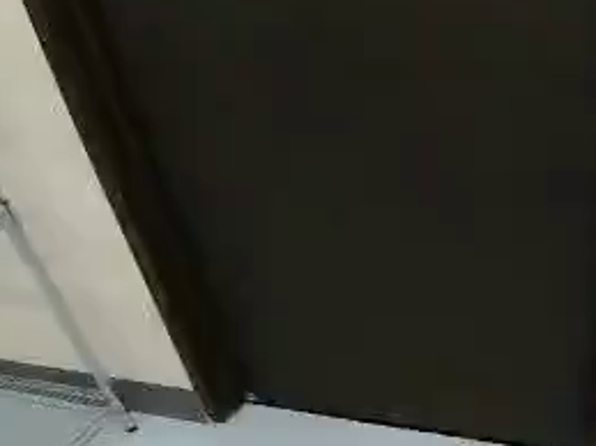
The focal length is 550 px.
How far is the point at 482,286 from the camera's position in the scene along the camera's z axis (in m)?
1.007

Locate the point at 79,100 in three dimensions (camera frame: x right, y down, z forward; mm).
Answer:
(-308, -167, 1073)

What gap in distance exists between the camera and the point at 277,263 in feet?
3.997

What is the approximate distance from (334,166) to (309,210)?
0.108 metres

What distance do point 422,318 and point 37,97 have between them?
729 mm

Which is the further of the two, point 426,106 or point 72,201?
point 72,201

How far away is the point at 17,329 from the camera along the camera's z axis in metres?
1.581

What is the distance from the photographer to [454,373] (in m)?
1.124

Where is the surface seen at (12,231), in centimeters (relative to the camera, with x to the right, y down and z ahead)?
(-48.9, 3.6, 124.3)

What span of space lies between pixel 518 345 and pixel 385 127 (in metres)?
0.469

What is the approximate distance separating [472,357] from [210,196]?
0.597m

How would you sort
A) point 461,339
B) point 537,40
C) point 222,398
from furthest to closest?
point 222,398
point 461,339
point 537,40

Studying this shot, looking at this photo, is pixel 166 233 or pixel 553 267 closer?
pixel 553 267

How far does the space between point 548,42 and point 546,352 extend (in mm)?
543

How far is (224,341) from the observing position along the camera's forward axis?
1411mm

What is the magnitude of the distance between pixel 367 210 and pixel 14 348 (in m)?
1.040

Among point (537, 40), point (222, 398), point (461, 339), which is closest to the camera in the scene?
point (537, 40)

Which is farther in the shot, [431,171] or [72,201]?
[72,201]

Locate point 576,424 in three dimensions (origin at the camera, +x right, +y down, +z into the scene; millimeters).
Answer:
(567, 406, 1022)

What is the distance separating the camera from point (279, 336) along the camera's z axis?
1.313 metres

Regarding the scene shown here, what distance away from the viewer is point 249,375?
1428 mm

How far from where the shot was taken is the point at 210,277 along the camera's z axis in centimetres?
133.0

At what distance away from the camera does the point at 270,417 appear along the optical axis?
4.613 feet
